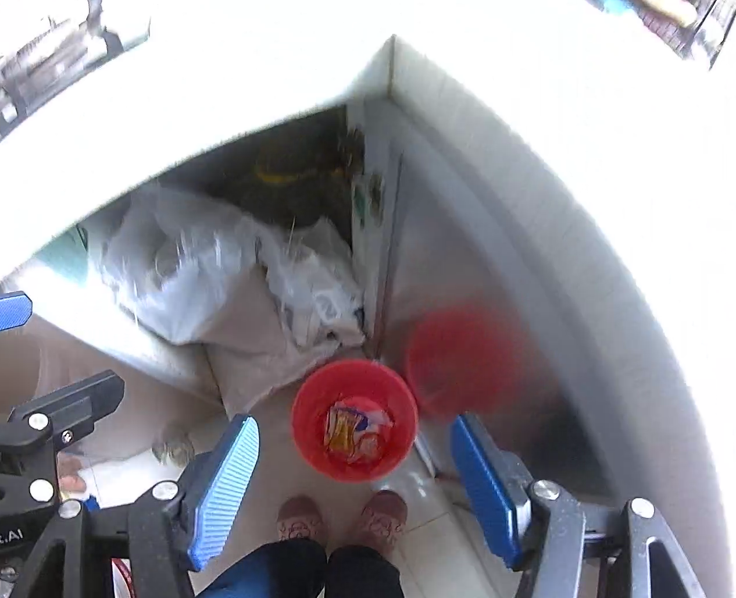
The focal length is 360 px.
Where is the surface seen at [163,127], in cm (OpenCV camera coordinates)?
(-11.0, -9.6, 15.5)

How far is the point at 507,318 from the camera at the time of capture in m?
0.215

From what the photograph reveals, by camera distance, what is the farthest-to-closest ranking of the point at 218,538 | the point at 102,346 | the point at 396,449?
the point at 396,449 > the point at 102,346 > the point at 218,538

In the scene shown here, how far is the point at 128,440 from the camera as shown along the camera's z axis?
65.1 cm

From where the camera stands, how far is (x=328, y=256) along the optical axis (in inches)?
22.99

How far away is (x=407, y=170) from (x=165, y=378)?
1.550 feet

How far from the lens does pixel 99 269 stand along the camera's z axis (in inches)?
14.10

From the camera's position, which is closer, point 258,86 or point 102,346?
point 258,86

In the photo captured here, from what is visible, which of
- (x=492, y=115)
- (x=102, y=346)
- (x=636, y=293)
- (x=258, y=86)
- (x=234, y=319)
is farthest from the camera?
(x=234, y=319)

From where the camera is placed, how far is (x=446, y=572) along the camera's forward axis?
656mm

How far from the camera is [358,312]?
2.321 feet

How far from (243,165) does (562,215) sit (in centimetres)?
47.7

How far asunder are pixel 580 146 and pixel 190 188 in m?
0.513

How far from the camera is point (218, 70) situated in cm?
14.4

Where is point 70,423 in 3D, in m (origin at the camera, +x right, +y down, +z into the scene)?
(-0.093, 0.037, 0.077)

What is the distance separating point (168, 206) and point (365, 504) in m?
0.732

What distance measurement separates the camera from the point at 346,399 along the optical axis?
0.815m

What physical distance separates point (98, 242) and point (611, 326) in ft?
1.717

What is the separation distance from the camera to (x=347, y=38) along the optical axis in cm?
15.9

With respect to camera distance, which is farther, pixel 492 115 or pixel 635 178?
pixel 492 115

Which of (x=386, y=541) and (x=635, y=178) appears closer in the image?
(x=635, y=178)

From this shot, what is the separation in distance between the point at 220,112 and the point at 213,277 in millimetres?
280

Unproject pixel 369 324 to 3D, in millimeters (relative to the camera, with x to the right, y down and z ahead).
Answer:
(3, 47, 651)
